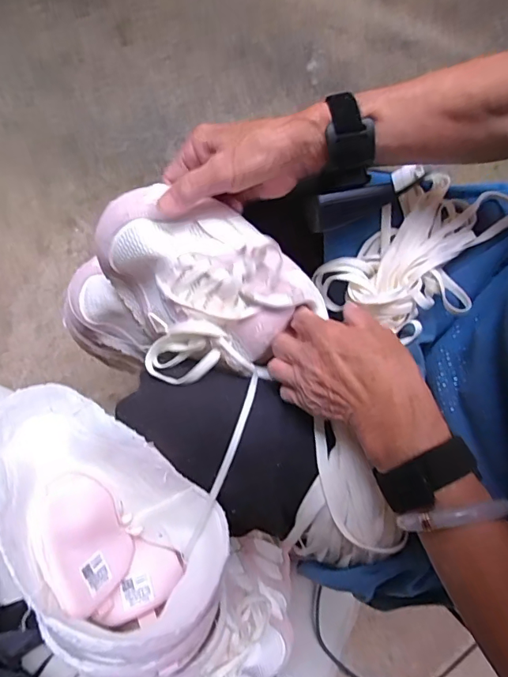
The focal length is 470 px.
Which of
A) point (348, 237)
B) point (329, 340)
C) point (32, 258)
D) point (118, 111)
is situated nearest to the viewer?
point (329, 340)

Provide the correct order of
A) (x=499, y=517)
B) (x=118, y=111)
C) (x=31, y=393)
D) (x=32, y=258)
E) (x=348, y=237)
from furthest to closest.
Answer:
(x=118, y=111)
(x=32, y=258)
(x=348, y=237)
(x=31, y=393)
(x=499, y=517)

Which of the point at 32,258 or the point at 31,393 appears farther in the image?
the point at 32,258

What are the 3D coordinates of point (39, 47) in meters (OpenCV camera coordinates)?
(-0.486, -0.661, 1.056)

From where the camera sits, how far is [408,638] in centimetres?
67.7

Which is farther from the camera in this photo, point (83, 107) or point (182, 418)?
point (83, 107)

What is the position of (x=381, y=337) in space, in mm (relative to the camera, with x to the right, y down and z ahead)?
(91, -1, 330)

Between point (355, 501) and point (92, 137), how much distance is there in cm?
92.3

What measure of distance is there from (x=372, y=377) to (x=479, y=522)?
0.10m

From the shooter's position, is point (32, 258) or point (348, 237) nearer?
point (348, 237)

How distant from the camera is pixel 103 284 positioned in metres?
0.45

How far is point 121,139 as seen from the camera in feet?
3.21

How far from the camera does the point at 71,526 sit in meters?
0.38

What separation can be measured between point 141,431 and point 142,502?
0.231 feet

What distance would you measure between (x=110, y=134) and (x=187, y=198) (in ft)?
2.47

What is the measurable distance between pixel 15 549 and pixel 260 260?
26.4cm

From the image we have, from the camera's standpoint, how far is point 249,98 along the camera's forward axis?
102.6cm

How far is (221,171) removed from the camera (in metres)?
0.34

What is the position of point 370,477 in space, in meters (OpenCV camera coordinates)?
(0.089, 0.106, 0.354)

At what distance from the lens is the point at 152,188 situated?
37.2 centimetres

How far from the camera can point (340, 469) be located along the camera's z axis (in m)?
0.36

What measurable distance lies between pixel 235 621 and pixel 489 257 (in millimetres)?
429

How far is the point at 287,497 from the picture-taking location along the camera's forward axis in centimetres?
37.8
